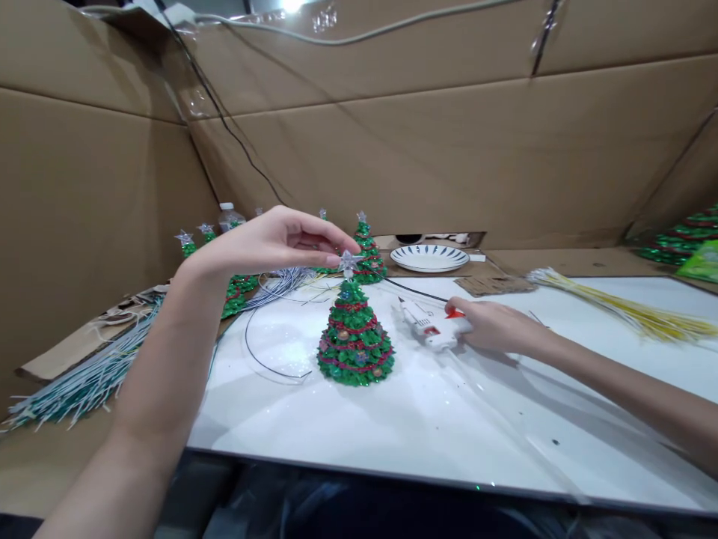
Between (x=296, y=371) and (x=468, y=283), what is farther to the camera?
(x=468, y=283)

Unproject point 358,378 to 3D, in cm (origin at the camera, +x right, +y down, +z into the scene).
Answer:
(-0.1, 17.2, 27.5)

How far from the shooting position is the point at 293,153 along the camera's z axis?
570 mm

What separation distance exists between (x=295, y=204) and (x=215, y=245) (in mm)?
515

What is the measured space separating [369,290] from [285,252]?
34.2cm

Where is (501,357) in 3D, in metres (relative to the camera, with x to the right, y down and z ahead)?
(0.182, 0.151, 0.322)

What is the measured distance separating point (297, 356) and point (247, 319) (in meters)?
0.15

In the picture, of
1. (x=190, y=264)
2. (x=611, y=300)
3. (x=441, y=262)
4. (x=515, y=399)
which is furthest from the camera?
(x=441, y=262)

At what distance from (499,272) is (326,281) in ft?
1.25

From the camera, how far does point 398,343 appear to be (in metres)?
0.35

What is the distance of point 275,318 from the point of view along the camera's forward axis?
0.41m

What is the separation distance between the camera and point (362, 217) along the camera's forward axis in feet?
1.55

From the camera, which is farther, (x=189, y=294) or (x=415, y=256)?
(x=415, y=256)

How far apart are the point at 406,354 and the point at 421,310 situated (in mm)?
86

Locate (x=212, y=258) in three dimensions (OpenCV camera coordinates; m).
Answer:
(-0.106, -0.011, 0.160)

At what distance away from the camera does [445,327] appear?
0.33 m

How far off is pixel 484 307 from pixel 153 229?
1.962ft

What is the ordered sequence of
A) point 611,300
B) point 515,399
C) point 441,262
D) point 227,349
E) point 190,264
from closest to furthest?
point 190,264 < point 515,399 < point 227,349 < point 611,300 < point 441,262

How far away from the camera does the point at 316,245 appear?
22.8cm

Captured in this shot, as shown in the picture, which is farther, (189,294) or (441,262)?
(441,262)

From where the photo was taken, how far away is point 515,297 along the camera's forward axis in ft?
1.48

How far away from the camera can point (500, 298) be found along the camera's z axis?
45.3 cm

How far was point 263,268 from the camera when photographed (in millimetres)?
174
